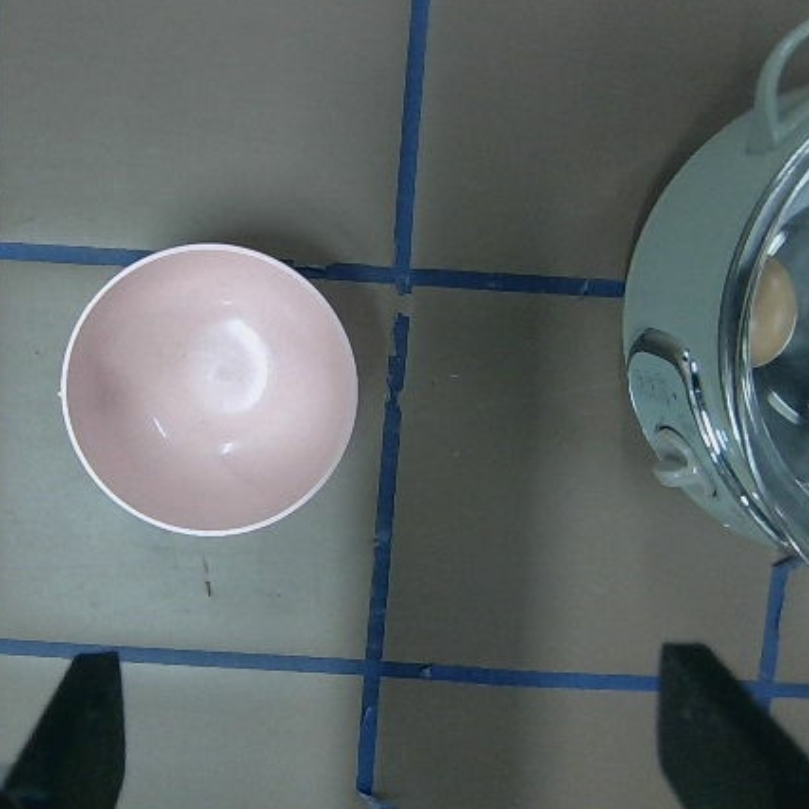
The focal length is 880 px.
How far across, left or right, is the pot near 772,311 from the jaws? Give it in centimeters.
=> Right 21.2 centimeters.
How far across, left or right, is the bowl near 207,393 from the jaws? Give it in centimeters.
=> Left 7.5 centimeters.
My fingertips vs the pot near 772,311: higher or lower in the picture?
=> Lower.
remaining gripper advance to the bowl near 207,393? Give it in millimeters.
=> Around 346 millimeters.
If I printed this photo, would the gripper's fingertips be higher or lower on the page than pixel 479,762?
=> Higher.
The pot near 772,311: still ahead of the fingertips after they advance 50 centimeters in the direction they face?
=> No.
